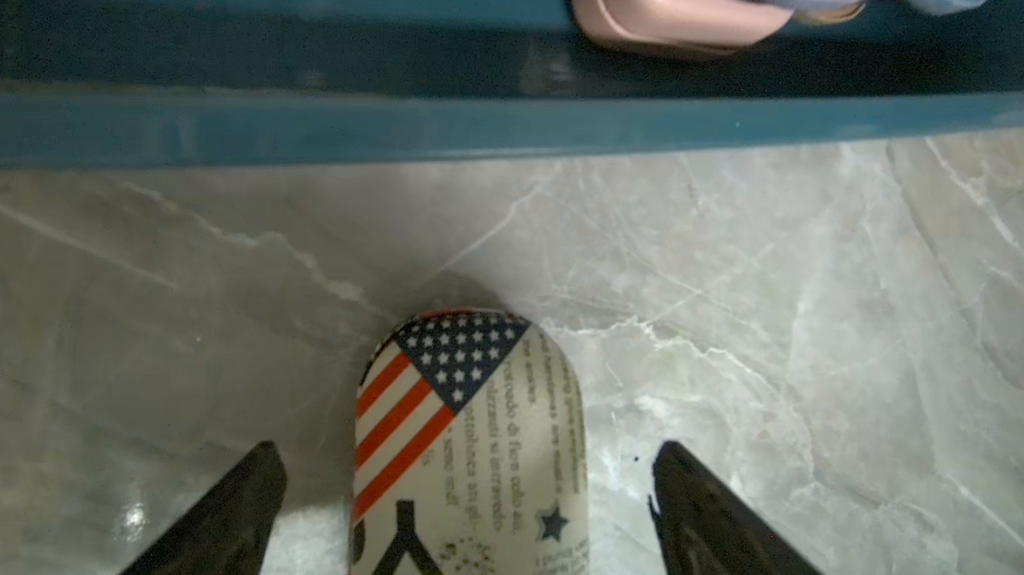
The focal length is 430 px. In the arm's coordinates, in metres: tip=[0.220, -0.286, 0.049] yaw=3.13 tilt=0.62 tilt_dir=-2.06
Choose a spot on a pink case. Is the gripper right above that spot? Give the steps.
Pink case: pixel (674, 11)
Going straight down, the gripper lands at: (460, 459)
Offset right in the image ≈ 0.063 m
Offset up in the image ≈ 0.110 m
Image right, in the arm's axes = (cos(yaw), sin(yaw)) = (cos(3.13), sin(3.13)) = (-1.000, 0.012)
Image up, in the arm's axes = (-sin(yaw), cos(yaw)) = (-0.012, -1.000)
Move = offset right · image right + offset up · image up = 0.063 · (-1.000, 0.012) + 0.110 · (-0.012, -1.000) = (-0.064, -0.109) m
Goal = tip + move = (0.220, -0.286) + (-0.064, -0.109) = (0.156, -0.395) m
Distance to move = √((-0.064)² + (-0.109)²) = 0.126 m
Lined up (within 0.02 m)? 0.126 ≥ 0.02, so no
